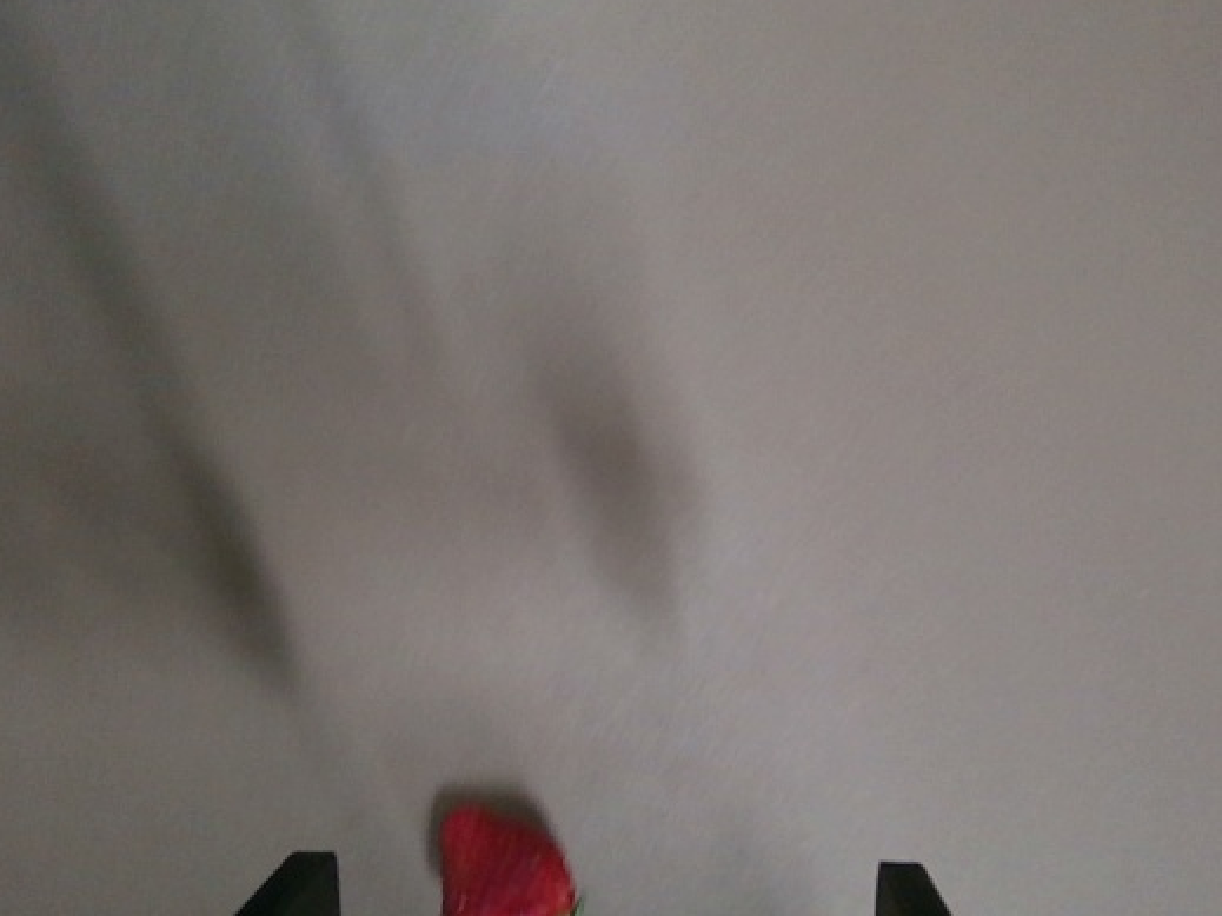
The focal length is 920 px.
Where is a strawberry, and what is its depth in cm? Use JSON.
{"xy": [500, 884], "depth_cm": 21.1}
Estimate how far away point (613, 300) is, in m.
0.196
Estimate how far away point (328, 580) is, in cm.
19.9
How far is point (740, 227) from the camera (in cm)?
19.8
